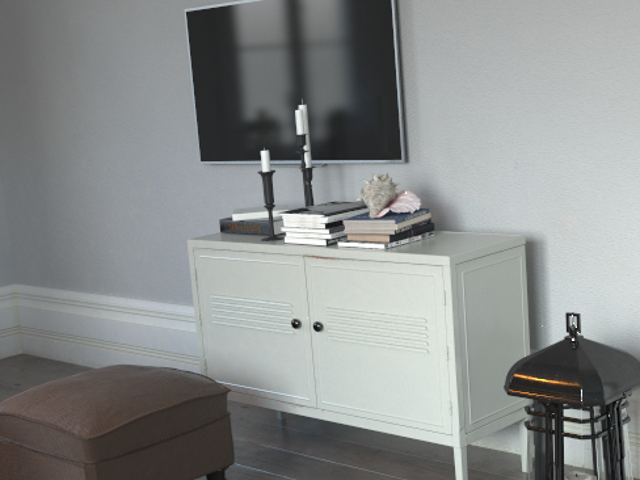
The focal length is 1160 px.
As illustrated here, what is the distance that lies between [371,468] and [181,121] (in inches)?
69.0

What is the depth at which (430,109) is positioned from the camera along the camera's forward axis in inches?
154

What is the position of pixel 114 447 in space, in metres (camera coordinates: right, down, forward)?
(-0.57, 0.58, 3.18)

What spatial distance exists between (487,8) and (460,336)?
106cm

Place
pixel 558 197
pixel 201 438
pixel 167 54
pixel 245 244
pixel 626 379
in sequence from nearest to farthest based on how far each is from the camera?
pixel 626 379
pixel 201 438
pixel 558 197
pixel 245 244
pixel 167 54

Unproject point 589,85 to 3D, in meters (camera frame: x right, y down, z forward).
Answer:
(0.79, -0.45, 3.49)

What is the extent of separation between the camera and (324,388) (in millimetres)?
3727

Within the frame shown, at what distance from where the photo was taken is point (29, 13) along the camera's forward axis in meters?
5.42

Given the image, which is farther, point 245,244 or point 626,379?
point 245,244

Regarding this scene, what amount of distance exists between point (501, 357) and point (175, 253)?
6.24 ft

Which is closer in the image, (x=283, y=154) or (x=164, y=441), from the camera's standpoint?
(x=164, y=441)

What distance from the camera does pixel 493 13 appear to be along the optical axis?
12.1ft

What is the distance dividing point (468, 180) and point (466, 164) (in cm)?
5

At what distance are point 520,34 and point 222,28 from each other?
4.32 feet

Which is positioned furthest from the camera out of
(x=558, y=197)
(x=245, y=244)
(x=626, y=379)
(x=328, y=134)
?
(x=328, y=134)

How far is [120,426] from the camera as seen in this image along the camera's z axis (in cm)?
317

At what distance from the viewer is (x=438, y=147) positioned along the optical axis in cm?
391

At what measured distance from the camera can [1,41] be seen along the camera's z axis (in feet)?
18.4

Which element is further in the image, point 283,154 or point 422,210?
point 283,154

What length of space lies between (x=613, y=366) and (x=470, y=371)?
0.45m

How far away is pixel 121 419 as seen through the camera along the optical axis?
320 cm

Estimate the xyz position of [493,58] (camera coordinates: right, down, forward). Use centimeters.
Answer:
(54, -57, 371)

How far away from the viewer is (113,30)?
501 cm
